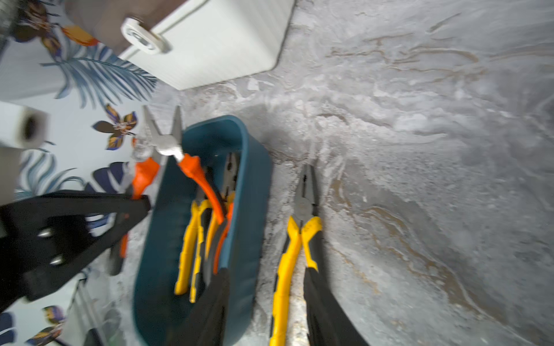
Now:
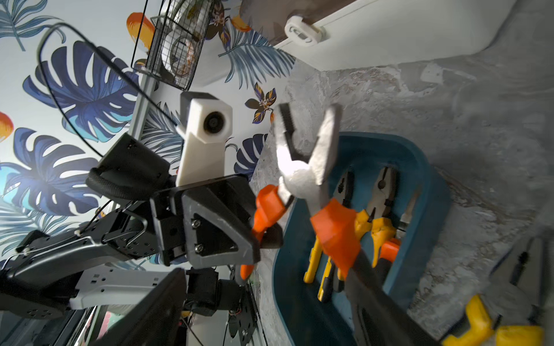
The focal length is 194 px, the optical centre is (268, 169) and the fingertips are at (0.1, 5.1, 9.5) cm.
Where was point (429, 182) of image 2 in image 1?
[246, 141]
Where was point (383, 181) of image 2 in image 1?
[230, 163]
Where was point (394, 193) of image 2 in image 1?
[237, 169]
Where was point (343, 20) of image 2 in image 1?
[176, 29]
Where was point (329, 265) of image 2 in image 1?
[197, 259]
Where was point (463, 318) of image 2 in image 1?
[287, 237]
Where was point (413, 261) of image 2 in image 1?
[250, 209]
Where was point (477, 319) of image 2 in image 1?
[292, 231]
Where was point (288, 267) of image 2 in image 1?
[155, 286]
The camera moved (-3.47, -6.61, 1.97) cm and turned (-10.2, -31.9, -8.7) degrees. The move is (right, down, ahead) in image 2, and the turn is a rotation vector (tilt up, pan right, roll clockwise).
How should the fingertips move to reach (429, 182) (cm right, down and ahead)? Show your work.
Match in image 1: (246, 141)
Lens distortion: small
Corrected for the turn = (246, 141) rotated by (10.2, 31.9, 8.7) degrees = (370, 104)
Shift in y = 104 − 182 = -78 px
Pixels from centre = 104 − 169 = -65 px
Depth = (focal length × move down − pixels from centre × move ahead) ÷ shift = (194 × (-6.61) − (-65) × 1.97) ÷ (-78) = (-1282.34 − (-128.05)) ÷ (-78) = -1154.29 ÷ (-78) = 14.8 cm
Right of the camera = (x − centre x) × depth ÷ focal length = (429 − 268) × 14.8 ÷ 194 = 12.3 cm
Down from the camera = (y − centre y) × depth ÷ focal length = (182 − 169) × 14.8 ÷ 194 = 1.0 cm
Offset = (right, down, depth) − fingertips = (12.3, 1.0, 14.8) − (0.1, 5.1, 9.5) = (12.2, -4.1, 5.3) cm
Between the fingers? no
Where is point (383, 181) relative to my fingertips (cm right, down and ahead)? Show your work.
Match in image 1: (230, 163)
Lens distortion: small
Corrected for the turn = (230, 163) rotated by (10.2, 31.9, 8.7) degrees = (346, 128)
Shift in y = 128 − 181 = -53 px
Pixels from centre = 128 − 169 = -41 px
Depth = (focal length × move down − pixels from centre × move ahead) ÷ shift = (194 × (-6.61) − (-41) × 1.97) ÷ (-53) = (-1282.34 − (-80.77)) ÷ (-53) = -1201.57 ÷ (-53) = 22.7 cm
Right of the camera = (x − centre x) × depth ÷ focal length = (383 − 268) × 22.7 ÷ 194 = 13.5 cm
Down from the camera = (y − centre y) × depth ÷ focal length = (181 − 169) × 22.7 ÷ 194 = 1.4 cm
Offset = (right, down, depth) − fingertips = (13.5, 1.4, 22.7) − (0.1, 5.1, 9.5) = (13.4, -3.7, 13.2) cm
Between the fingers? no
